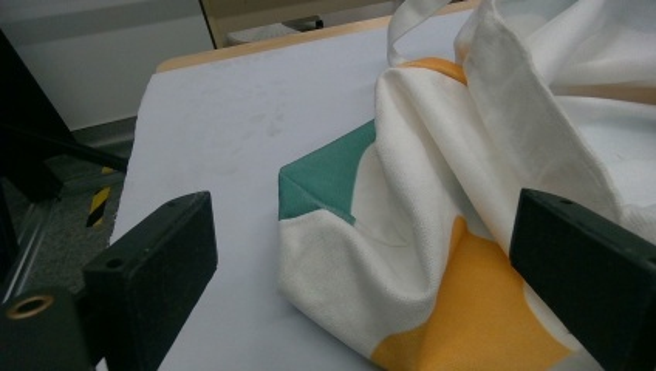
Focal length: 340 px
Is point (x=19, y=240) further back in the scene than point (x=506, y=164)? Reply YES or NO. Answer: YES
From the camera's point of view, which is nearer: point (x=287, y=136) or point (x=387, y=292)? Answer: point (x=387, y=292)
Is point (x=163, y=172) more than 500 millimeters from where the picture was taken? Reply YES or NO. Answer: NO
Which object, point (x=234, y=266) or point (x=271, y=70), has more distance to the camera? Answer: point (x=271, y=70)
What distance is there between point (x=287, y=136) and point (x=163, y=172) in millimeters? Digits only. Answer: 100
